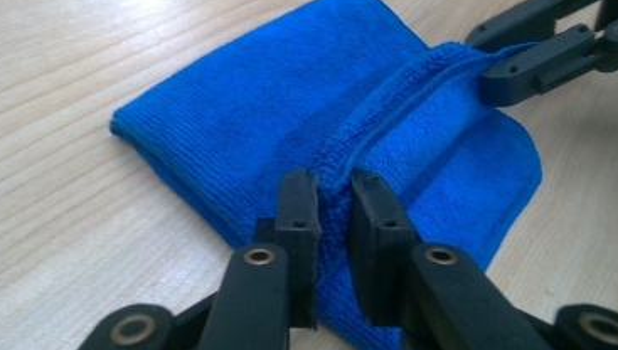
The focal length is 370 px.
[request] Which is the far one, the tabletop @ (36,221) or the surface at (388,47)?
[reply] surface at (388,47)
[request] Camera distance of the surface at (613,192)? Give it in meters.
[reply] 0.211
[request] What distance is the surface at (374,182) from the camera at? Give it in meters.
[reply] 0.093
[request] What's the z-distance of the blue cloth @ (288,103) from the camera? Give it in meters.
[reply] 0.159
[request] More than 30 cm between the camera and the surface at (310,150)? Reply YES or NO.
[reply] NO
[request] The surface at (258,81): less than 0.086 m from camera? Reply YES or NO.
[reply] NO
